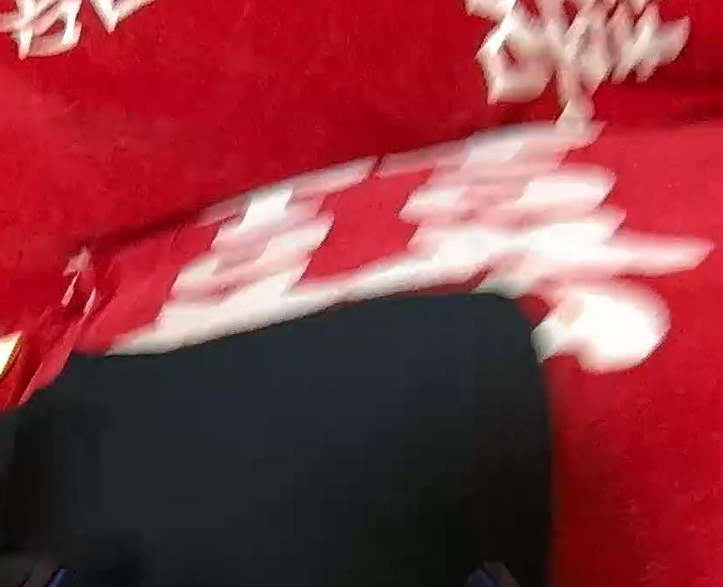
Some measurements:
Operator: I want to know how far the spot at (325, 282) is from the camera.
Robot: Measured from the camera, the spot at (325, 282) is 33.0cm away.
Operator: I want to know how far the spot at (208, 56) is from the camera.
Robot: Measured from the camera, the spot at (208, 56) is 41.0cm away.
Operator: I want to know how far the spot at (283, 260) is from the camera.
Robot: Measured from the camera, the spot at (283, 260) is 37.9cm away.
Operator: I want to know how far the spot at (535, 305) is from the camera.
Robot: Measured from the camera, the spot at (535, 305) is 24.2cm away.
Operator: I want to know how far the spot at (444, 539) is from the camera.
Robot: Measured from the camera, the spot at (444, 539) is 15.0cm away.
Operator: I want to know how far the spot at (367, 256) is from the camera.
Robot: Measured from the camera, the spot at (367, 256) is 34.1cm away.
